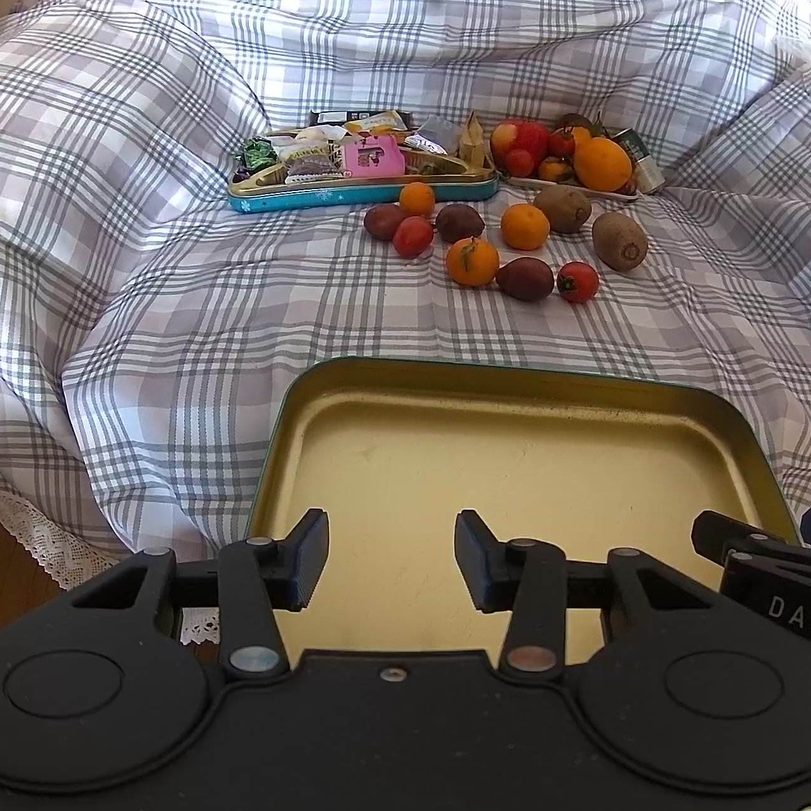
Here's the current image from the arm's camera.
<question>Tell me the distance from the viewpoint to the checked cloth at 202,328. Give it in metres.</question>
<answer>It's roughly 0.332 metres from the lens.</answer>
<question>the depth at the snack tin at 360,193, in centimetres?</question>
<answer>44.9 centimetres, roughly.</answer>
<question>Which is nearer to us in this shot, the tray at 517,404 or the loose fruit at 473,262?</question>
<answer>The tray is nearer the lens.</answer>
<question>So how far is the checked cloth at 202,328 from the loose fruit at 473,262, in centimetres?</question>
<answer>It comes to 21.2 centimetres.</answer>
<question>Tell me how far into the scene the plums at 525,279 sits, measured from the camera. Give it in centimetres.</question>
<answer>33.3 centimetres from the camera.</answer>
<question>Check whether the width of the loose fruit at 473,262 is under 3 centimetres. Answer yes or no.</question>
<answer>No</answer>
